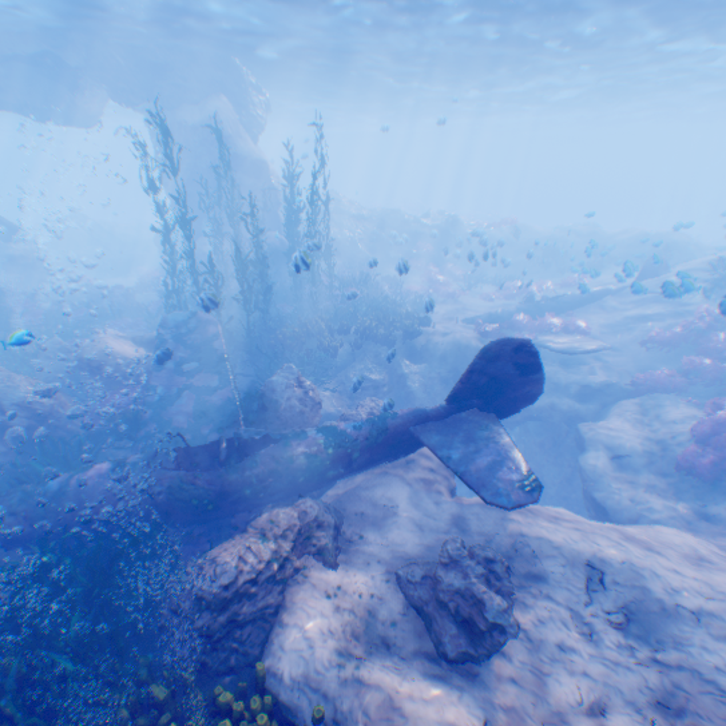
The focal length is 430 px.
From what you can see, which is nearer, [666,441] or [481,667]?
[481,667]

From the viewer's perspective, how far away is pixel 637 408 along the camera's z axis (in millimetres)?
14330

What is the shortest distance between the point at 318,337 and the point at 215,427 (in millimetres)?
6406

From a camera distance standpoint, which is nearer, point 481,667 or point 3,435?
point 481,667

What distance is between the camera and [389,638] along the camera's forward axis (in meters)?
5.69

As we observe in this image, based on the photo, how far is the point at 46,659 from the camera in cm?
558

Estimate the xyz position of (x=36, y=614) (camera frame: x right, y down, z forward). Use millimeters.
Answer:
(-4733, 3657, 5941)

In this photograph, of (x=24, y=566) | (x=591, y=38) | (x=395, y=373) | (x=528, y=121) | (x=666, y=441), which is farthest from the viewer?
(x=528, y=121)

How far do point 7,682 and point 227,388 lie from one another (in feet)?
23.4

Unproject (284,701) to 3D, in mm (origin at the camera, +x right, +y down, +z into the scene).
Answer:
(-979, 4206, 5093)

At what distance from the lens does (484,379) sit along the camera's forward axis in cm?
829

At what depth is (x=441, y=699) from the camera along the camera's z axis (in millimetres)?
4799

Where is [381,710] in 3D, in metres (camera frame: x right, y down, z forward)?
(0.21, 3.96, 4.69)

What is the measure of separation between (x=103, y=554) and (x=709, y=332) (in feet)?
65.1

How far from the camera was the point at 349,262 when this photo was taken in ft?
91.5

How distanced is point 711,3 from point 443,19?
1080cm

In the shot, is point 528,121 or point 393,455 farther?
point 528,121

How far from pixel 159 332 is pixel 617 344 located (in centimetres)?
1722

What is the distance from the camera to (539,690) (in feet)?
17.5

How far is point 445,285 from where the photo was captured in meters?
27.1

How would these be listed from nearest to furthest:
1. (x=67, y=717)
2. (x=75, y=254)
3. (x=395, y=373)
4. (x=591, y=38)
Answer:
(x=67, y=717) → (x=395, y=373) → (x=591, y=38) → (x=75, y=254)

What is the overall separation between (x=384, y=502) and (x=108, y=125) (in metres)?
64.2

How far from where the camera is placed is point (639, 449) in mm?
12232
